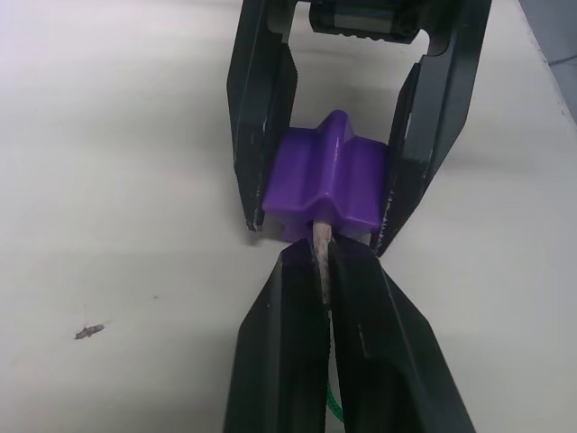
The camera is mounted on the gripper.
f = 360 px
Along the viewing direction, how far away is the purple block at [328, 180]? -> Approx. 87mm.
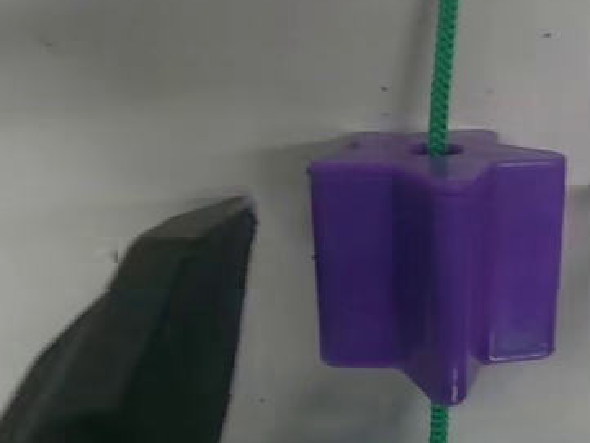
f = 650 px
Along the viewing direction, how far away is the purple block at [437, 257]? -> Approx. 80mm.
